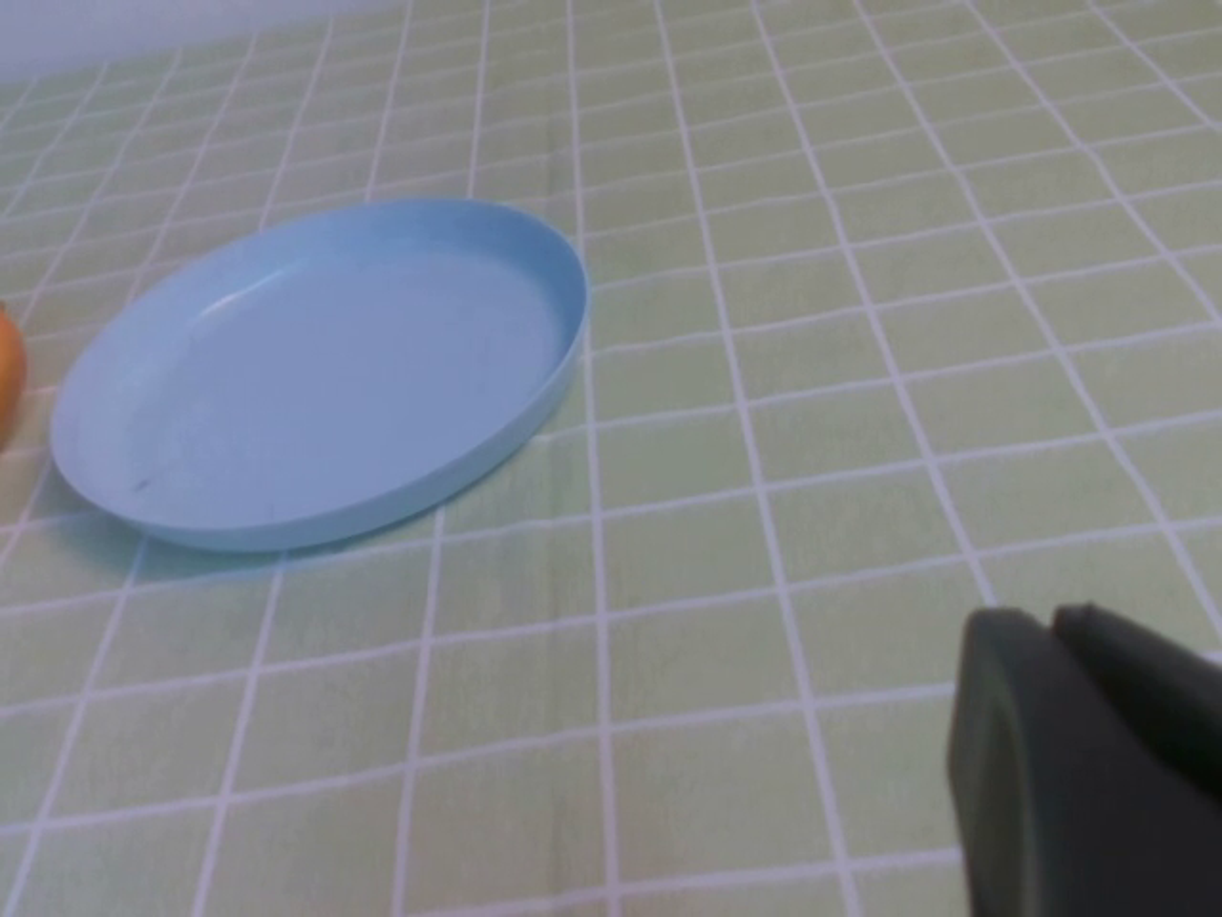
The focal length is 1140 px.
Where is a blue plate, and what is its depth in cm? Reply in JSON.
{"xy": [325, 373], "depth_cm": 40.2}
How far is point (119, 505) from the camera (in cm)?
35.5
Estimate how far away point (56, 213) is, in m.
0.530
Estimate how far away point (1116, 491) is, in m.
0.313
